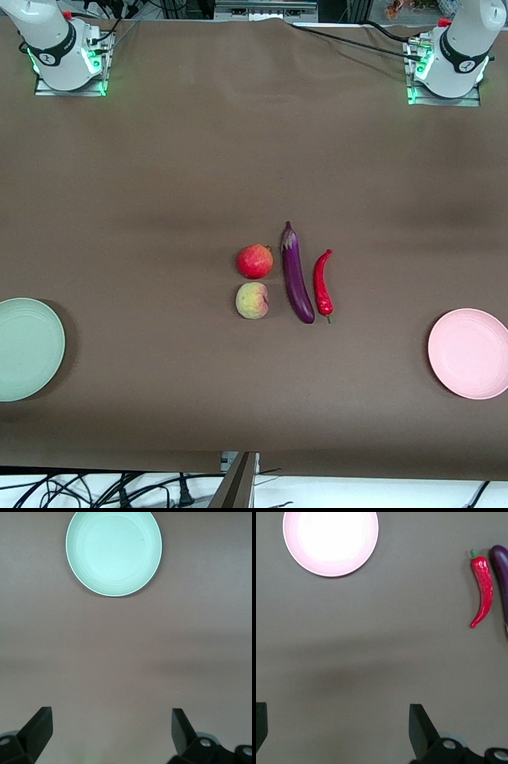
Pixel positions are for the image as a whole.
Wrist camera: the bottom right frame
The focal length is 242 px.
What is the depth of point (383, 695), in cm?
56.9
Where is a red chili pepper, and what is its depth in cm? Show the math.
Position in the image: (482, 592)
Opposite edges: (481, 620), (482, 556)
Span in pixels = √((482 - 481)² + (620 - 556)²) = 64 px
Real span ≈ 14.2 cm
Depth = focal length · real span / span in pixels = 242 · 14.2 / 64 = 53.7 cm
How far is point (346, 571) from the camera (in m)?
0.516
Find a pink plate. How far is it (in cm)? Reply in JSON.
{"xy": [331, 527], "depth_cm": 51.3}
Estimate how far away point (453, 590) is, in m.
0.546
